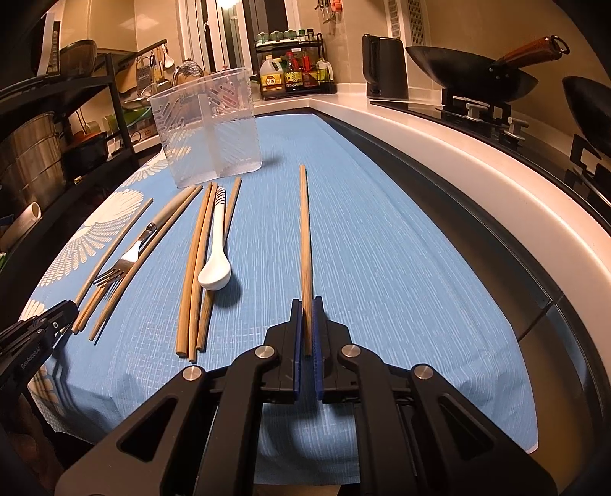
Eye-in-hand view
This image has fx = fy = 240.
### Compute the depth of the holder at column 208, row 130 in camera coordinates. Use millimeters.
roughly 276 mm

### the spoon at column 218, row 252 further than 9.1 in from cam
no

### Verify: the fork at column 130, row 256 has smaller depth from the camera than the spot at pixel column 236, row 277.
no

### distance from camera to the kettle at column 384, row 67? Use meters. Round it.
roughly 0.56 m

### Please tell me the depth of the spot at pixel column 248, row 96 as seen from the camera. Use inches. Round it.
roughly 10 in

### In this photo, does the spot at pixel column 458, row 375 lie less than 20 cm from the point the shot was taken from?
yes

